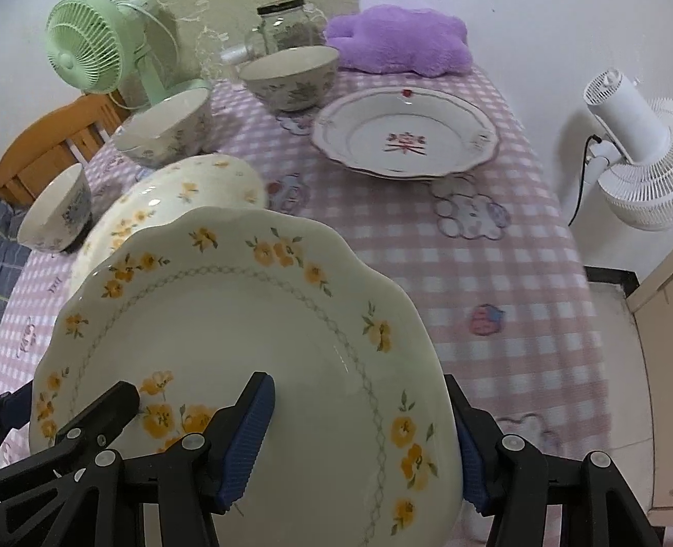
> Tell me the distance between the camera and the spot at pixel <447, 527>.
(1) 66 mm
(2) 141 mm
(1)
> If I'm looking through this camera, how far away is the spot at pixel <492, 380>?
(1) 166 mm
(2) 507 mm
(3) 291 mm
(4) 886 mm
(1)
> Of the spot at pixel <520, 298> and the spot at pixel <550, 412>, which lies nearer to the camera?
(1) the spot at pixel <520, 298>
(2) the spot at pixel <550, 412>
(2)
> Tell me the depth offset from the spot at pixel <344, 463> to the spot at pixel <133, 418>.
(1) 2 mm
(2) 24 mm
(3) 5 mm
(4) 11 mm
(2)
> How far is it from the spot at pixel <344, 463> over to the spot at pixel <133, 418>?
(1) 60 mm
(2) 108 mm
(2)
> What's the distance to the spot at pixel <372, 215> from the camera position?
(1) 503 mm
(2) 1012 mm
(3) 124 mm
(4) 250 mm
(4)
> Compute the norm of the vector from the spot at pixel <372, 215> to the spot at pixel <447, 527>.
(1) 66 mm
(2) 120 mm
(3) 220 mm
(3)
